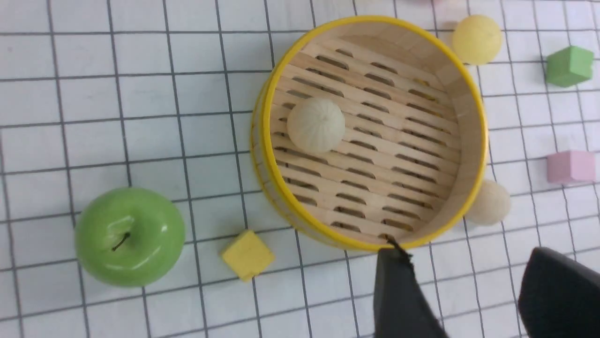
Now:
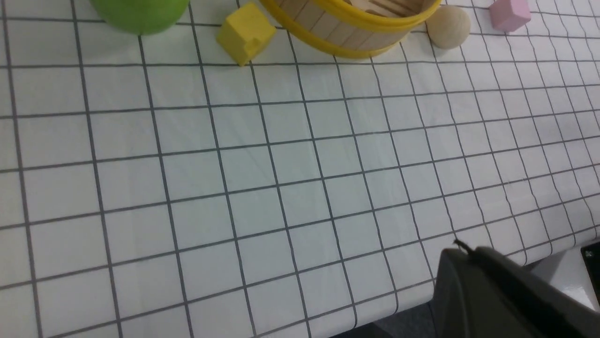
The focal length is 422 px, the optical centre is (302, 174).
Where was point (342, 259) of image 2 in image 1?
out of view
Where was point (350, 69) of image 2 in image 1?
[362, 262]
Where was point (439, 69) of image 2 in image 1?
[470, 246]
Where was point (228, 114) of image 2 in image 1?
[224, 332]
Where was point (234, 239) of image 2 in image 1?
out of view
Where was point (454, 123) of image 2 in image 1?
[479, 308]
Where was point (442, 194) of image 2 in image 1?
out of view
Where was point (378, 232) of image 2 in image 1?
out of view
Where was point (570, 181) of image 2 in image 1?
out of view
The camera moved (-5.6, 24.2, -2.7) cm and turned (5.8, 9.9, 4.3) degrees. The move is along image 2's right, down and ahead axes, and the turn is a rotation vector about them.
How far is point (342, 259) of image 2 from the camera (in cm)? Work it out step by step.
In image 1: out of view, so can't triangulate
Depth ≈ 39.0 cm
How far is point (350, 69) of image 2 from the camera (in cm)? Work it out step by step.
In image 1: (362, 262)
Lens distortion: small
Without the rotation = (362, 262) rotated by (-5.8, -9.9, -4.3) degrees = (297, 304)
Shift in y = 304 - 69 = 235 px
Pixels from centre = 304 - 174 = 130 px
Depth = (focal length × move down - pixels from centre × move ahead) / shift = (422 × 24.2 - 130 × (-2.7)) / 235 = (10212.4 - (-351)) / 235 = 10563.4 / 235 = 45.0 cm
